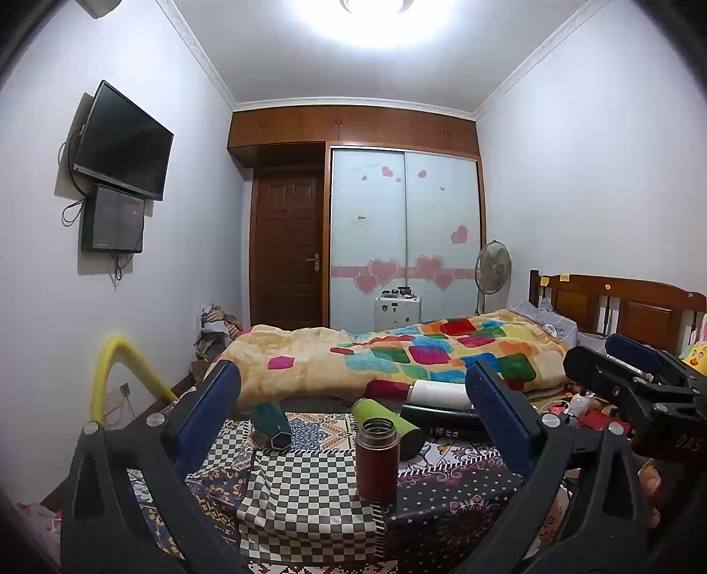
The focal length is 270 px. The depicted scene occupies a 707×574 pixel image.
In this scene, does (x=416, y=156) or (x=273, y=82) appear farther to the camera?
(x=416, y=156)

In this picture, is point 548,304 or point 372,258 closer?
point 548,304

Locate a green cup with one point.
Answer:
[388, 413]

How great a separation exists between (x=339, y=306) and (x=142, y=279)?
5.521 ft

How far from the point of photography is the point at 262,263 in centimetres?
300.8

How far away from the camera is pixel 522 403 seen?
0.253 feet

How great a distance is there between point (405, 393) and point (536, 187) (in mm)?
1768

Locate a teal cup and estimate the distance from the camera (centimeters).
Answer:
(272,425), 43.2 centimeters

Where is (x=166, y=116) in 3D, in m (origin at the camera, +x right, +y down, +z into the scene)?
(-1.206, -1.073, 1.175)

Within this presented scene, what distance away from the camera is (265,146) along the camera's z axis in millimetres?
2343

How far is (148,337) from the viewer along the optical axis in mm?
1223

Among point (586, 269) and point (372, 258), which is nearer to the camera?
point (586, 269)

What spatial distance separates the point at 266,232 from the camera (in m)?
2.99

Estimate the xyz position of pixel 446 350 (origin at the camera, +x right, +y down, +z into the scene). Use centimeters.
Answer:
(39.2, 28.3, 108.4)

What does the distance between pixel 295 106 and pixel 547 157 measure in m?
2.31

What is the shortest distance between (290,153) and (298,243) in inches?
39.79

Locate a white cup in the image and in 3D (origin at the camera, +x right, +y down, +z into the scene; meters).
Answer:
[440, 394], at (0.181, 0.233, 0.521)

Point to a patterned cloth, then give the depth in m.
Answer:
(309, 499), 0.300 m

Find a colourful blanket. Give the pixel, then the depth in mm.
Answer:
(398, 353), 1026 mm

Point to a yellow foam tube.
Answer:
[100, 377]

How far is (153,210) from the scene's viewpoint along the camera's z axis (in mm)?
1260

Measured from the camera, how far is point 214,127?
1.91 meters

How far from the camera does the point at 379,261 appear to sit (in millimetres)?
2457
